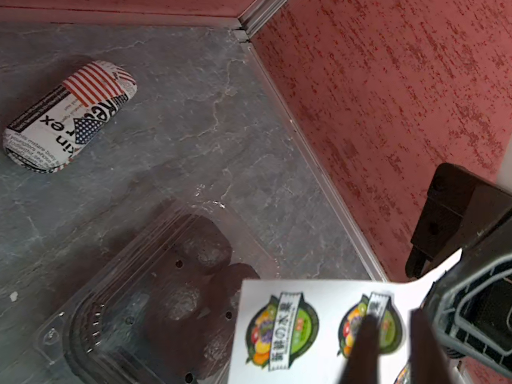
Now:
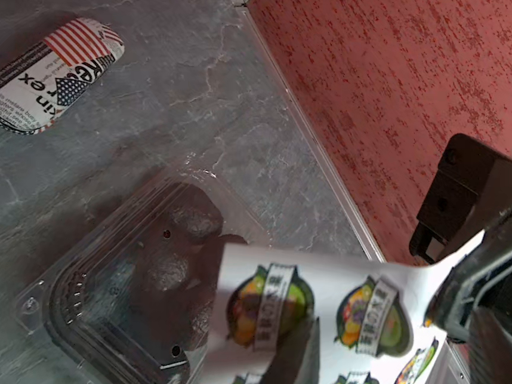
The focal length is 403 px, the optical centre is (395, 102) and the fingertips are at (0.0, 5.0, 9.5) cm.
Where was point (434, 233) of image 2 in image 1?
[426, 255]
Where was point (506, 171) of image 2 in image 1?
[485, 194]
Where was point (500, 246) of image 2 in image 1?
[477, 261]
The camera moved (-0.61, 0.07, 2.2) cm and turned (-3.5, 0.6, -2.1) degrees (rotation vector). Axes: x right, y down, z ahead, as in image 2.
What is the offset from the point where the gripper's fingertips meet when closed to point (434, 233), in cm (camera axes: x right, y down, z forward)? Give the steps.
Same point in image 1: (426, 255)
Lens distortion: small, but non-square pixels can throw off triangulation
Depth by eye ≈ 20.5 cm
Right of the camera ≈ 2.0 cm
Down from the camera ≈ 6.2 cm
Offset = (right, down, depth) − fingertips = (2.0, 6.2, 20.5) − (0.0, 5.0, 9.5) = (2.0, 1.2, 11.0) cm
Between the fingers? no
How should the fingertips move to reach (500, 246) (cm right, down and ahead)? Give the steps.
Same point in image 1: (477, 261)
Lens distortion: small
Corrected for the turn = (477, 261) rotated by (3.5, -0.6, 2.1) degrees = (466, 236)
Parallax in x = 466 − 500 = -34 px
Pixels from centre = 466 − 395 = 71 px
Depth = (focal length × move right − pixels from centre × move ahead) / parallax = (403 × (-0.61) − 71 × 2.2) / (-34) = (-245.83 − 156.2) / (-34) = -402.03 / (-34) = 11.8 cm
Right of the camera ≈ 3.1 cm
Down from the camera ≈ 3.9 cm
Offset = (right, down, depth) − fingertips = (3.1, 3.9, 11.8) − (0.0, 5.0, 9.5) = (3.1, -1.1, 2.3) cm
Between the fingers? no
